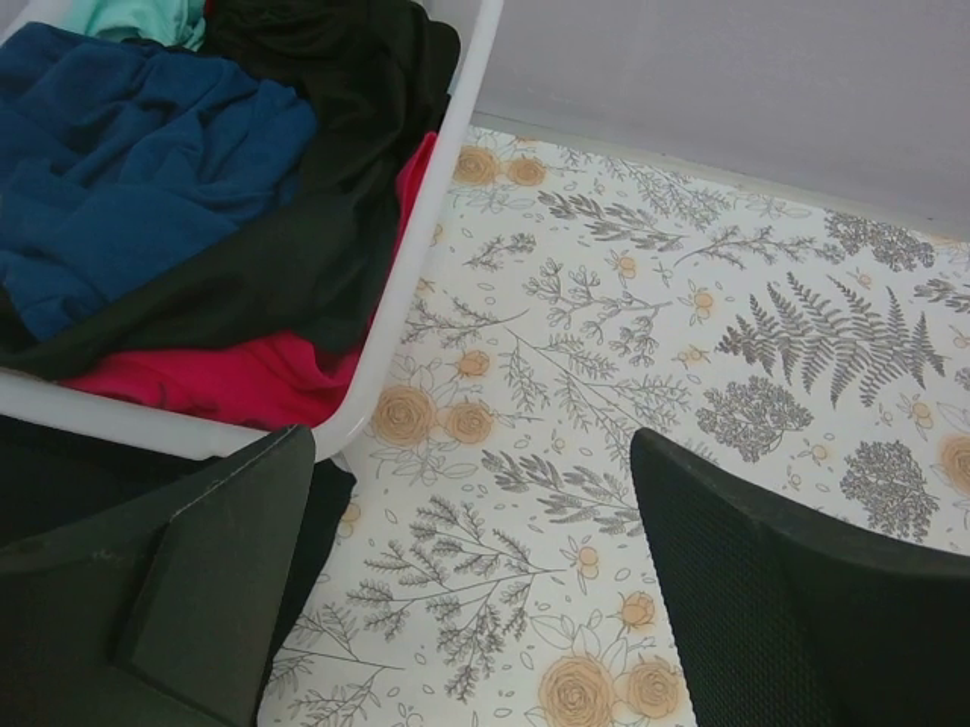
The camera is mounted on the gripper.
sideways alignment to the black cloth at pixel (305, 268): 3.1 inches to the left
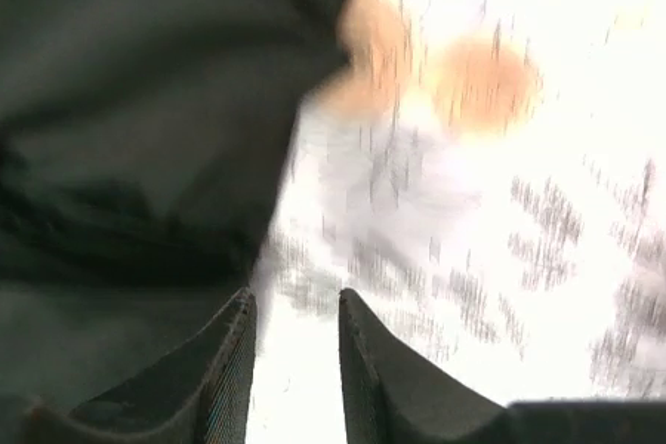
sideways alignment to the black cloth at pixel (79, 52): 2.8 inches to the left
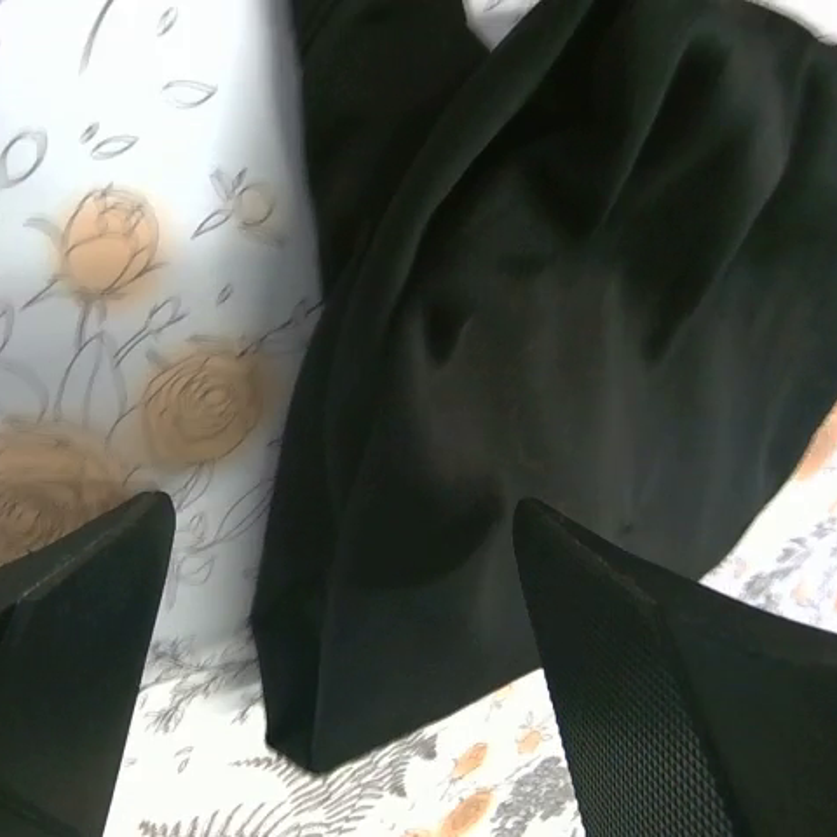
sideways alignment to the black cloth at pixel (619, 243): 2.4 inches to the right
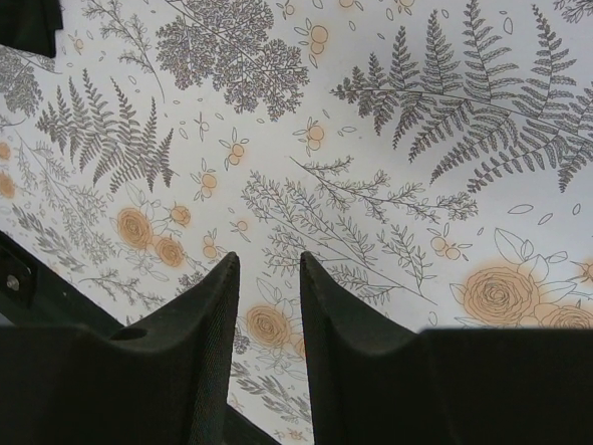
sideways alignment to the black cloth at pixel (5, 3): 8.4 inches to the left
